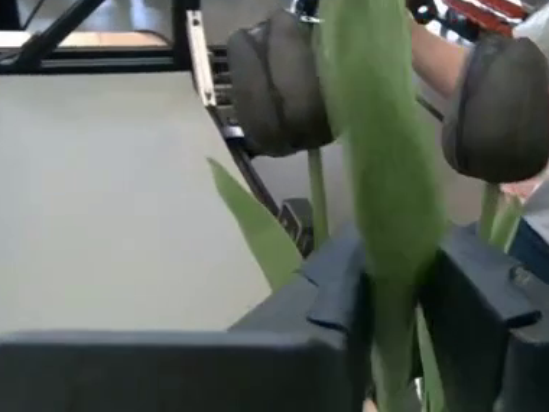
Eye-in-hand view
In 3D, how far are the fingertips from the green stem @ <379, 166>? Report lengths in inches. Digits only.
1.4
